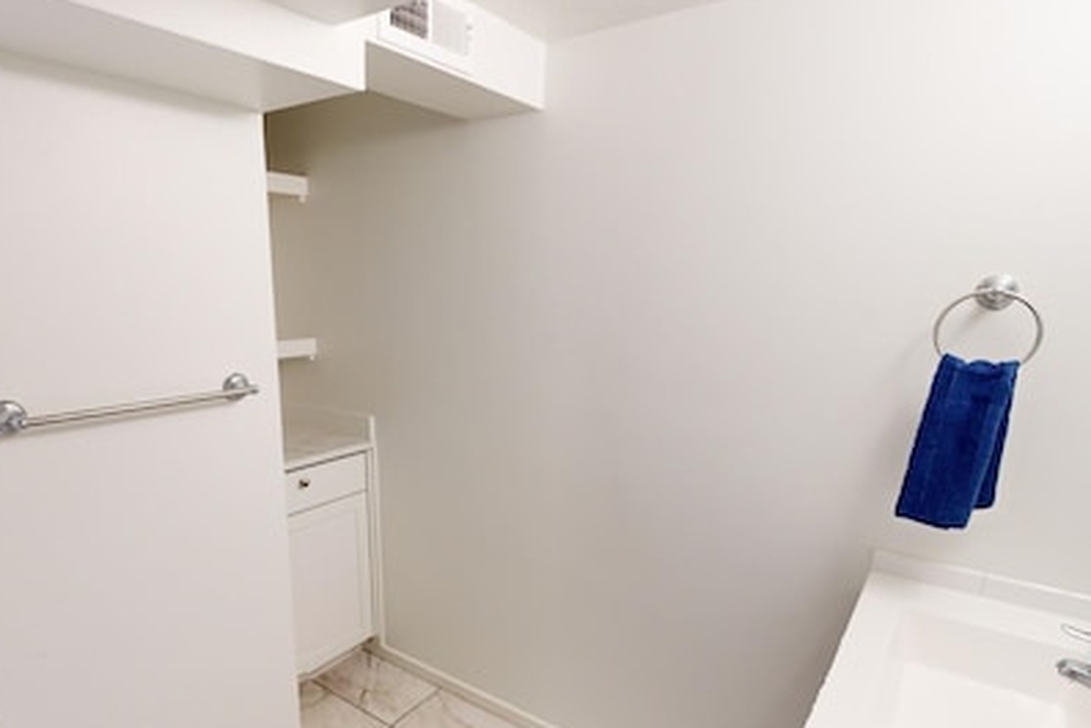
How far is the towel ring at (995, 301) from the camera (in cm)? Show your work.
Endpoints: (930, 329), (1047, 329)
Real size ≈ 21.8 cm
Size in pixels = 1047 − 930 = 117 px
Focal length ≈ 650 px
Distance = focal length × real size ÷ size in pixels = 650 × 21.8 ÷ 117 = 121.1 cm
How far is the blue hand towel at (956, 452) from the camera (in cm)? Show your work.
Endpoints: (987, 359), (939, 529)
Real size ≈ 32.3 cm
Size in pixels = √((987 − 939)² + (529 − 359)²) = 177 px
Distance = focal length × real size ÷ size in pixels = 650 × 32.3 ÷ 177 = 118.6 cm
